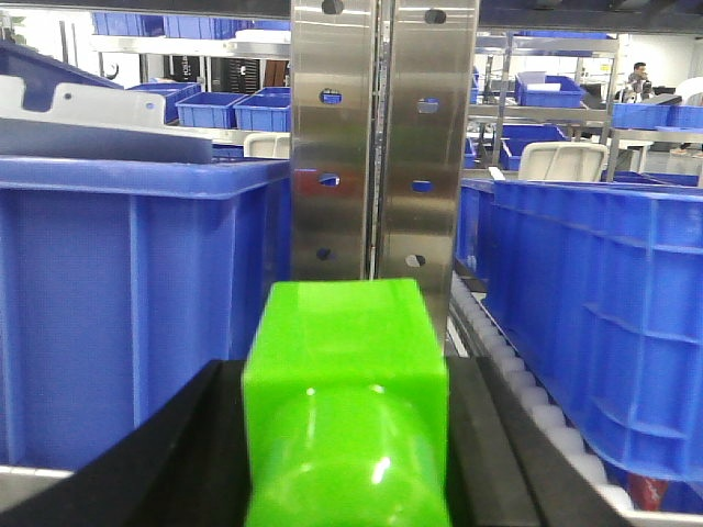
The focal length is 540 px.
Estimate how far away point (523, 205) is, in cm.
51.8
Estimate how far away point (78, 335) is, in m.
0.266
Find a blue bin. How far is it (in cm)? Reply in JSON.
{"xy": [140, 266], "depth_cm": 25.1}
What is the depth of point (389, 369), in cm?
8.4
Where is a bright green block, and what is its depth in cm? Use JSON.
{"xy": [347, 389], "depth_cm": 8.4}
